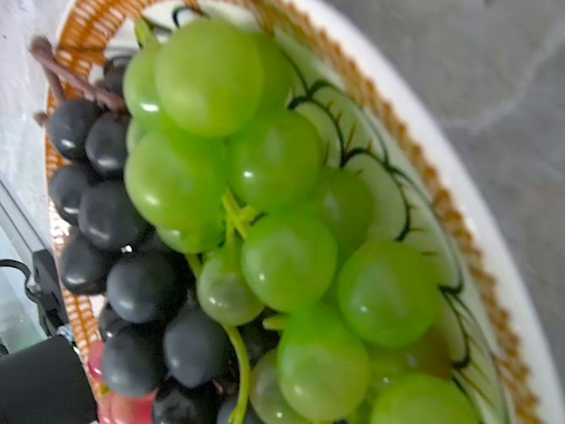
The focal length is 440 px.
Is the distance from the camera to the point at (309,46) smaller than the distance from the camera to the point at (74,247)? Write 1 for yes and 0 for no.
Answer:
1
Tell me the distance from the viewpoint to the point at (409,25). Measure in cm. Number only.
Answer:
10
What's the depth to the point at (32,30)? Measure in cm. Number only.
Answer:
25
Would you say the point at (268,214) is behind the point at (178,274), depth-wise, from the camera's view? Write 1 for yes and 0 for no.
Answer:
0
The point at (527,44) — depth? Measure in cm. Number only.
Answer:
8
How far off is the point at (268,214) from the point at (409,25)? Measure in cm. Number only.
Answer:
5
